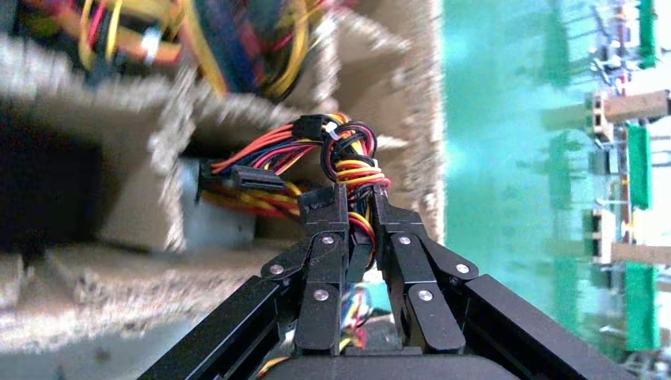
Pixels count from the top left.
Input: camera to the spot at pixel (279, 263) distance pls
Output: 10.4 cm
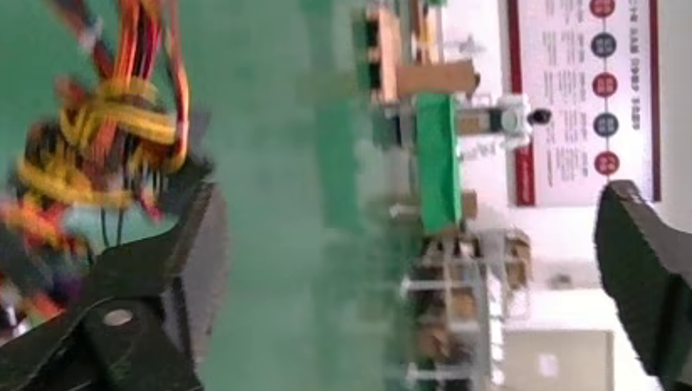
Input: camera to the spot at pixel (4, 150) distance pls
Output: 33.6 cm
